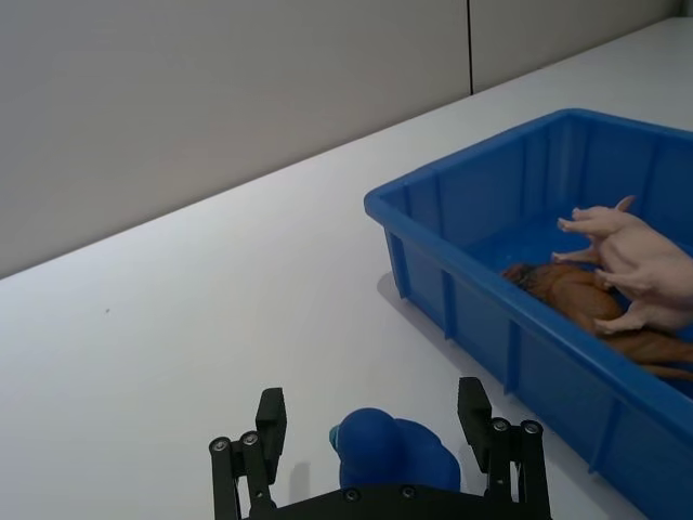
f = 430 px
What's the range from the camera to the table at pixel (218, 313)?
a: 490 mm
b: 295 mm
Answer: b: 295 mm
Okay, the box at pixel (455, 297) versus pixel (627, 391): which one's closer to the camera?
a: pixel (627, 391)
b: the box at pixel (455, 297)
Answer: a: pixel (627, 391)
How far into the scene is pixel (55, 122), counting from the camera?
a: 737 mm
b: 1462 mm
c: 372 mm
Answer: c: 372 mm
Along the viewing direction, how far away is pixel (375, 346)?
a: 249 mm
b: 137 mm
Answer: a: 249 mm
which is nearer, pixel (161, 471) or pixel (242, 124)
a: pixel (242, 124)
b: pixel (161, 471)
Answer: b: pixel (161, 471)
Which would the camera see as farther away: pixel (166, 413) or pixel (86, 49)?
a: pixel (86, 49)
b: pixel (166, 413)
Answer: a: pixel (86, 49)
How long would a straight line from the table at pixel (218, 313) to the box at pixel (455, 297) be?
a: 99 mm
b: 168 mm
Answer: b: 168 mm
